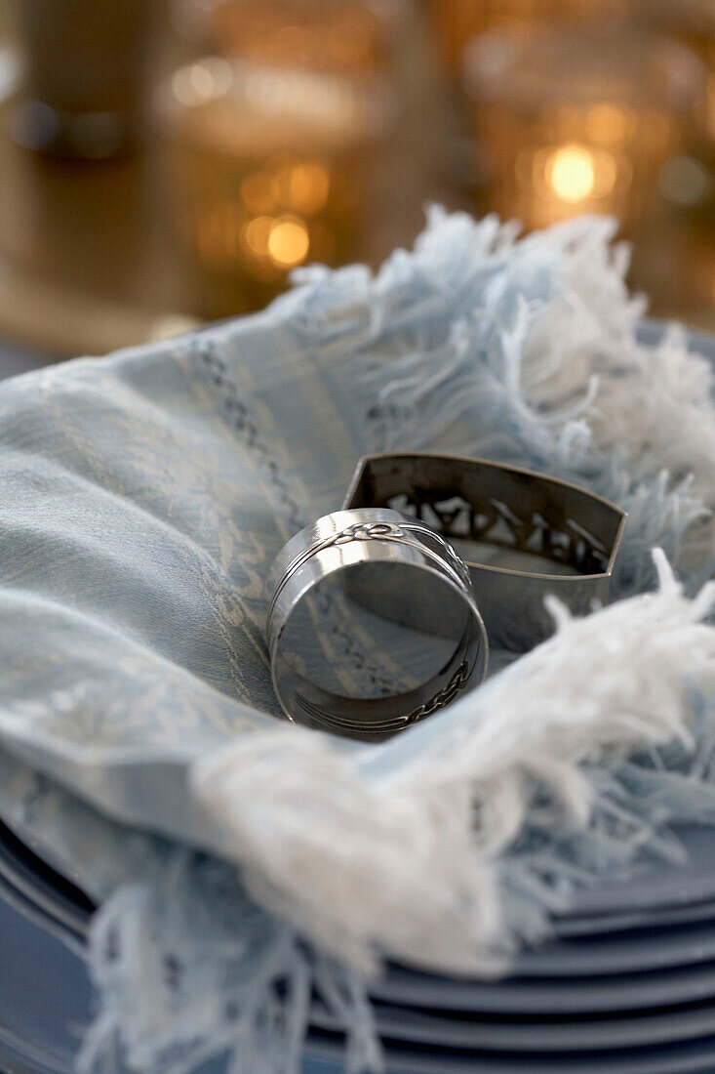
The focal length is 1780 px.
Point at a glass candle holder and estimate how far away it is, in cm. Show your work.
Location: (265, 173)
Edge pixels: (233, 312), (289, 70)
Size in pixels = sqrt((289 - 233)**2 + (312 - 70)**2) = 248 px
Real size ~ 8.4 cm
Distance = focal length * real size / size in pixels = 1780 * 8.4 / 248 = 60.3 cm
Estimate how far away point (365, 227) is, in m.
0.643
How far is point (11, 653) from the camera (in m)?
0.291
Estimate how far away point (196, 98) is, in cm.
59.2
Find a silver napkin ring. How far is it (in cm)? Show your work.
Location: (507, 532)
Edge pixels: (361, 459), (608, 590)
Size in pixels = sqrt((608 - 361)**2 + (590 - 459)**2) = 280 px
Real size ~ 5.4 cm
Distance = focal length * real size / size in pixels = 1780 * 5.4 / 280 = 34.3 cm
